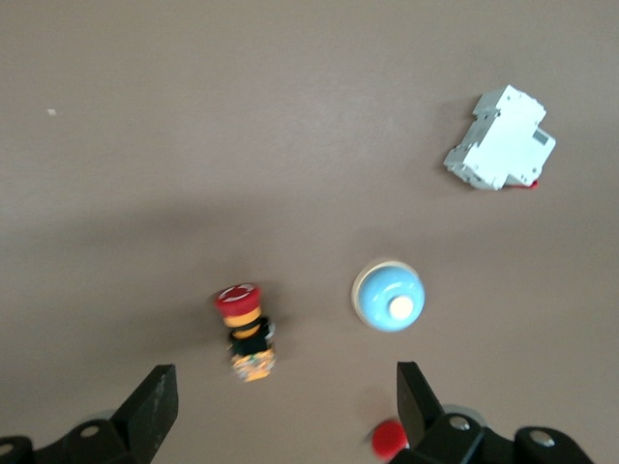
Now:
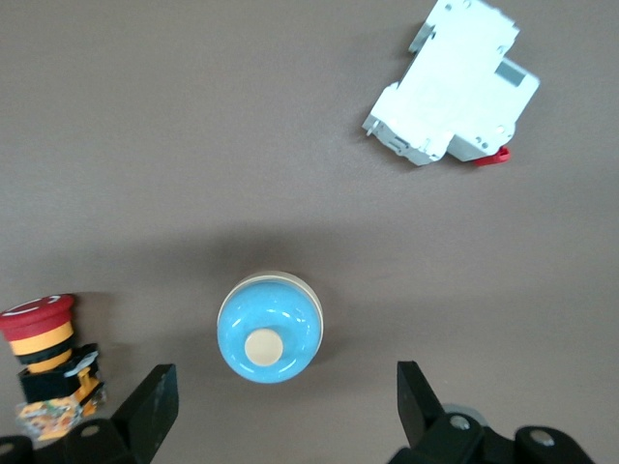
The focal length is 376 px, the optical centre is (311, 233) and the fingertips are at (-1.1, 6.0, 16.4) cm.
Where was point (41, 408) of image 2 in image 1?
[248, 360]
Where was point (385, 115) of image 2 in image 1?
[471, 162]
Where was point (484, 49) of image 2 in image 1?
[527, 123]
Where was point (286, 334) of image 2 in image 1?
[411, 299]
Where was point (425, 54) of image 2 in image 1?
[494, 126]
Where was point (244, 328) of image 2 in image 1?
[386, 297]
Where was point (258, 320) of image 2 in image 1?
[395, 291]
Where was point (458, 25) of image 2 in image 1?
[514, 109]
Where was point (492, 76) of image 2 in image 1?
[531, 139]
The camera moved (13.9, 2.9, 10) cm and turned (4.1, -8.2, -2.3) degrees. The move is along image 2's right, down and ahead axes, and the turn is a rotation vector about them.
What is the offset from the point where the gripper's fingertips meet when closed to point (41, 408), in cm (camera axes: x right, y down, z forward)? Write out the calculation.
Match in image 1: (248, 360)
Lens distortion: small
Corrected for the turn = (248, 360) rotated by (-4.1, 8.2, 2.3) degrees = (296, 387)
Shift in x = 296 - 41 = 255 px
Pixels from centre = 296 - 311 = -15 px
Depth = (focal length * move right - pixels from centre * move ahead) / shift = (376 * 13.9 - (-15) * 10) / 255 = (5226.4 - (-150)) / 255 = 5376.4 / 255 = 21.1 cm
Right of the camera ≈ -15.4 cm
Down from the camera ≈ 10.0 cm
From the fingertips = (right, down, depth) - fingertips = (-15.4, 10.0, 21.1) - (-1.1, 6.0, 16.4) = (-14.3, 4.0, 4.7) cm
Between the fingers? no
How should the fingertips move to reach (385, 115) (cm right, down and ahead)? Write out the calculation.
Match in image 1: (471, 162)
Lens distortion: small
Corrected for the turn = (471, 162) rotated by (-4.1, 8.2, 2.3) degrees = (539, 193)
Shift in x = 539 - 385 = 154 px
Pixels from centre = 539 - 311 = 228 px
Depth = (focal length * move right - pixels from centre * move ahead) / shift = (376 * 13.9 - 228 * 10) / 154 = (5226.4 - 2280) / 154 = 2946.4 / 154 = 19.1 cm
Right of the camera = (x - centre x) * depth / focal length = (385 - 311) * 19.1 / 376 = 3.8 cm
Down from the camera = (y - centre y) * depth / focal length = (115 - 233) * 19.1 / 376 = -6.0 cm
From the fingertips = (right, down, depth) - fingertips = (3.8, -6.0, 19.1) - (-1.1, 6.0, 16.4) = (4.9, -12.0, 2.7) cm
Between the fingers? no
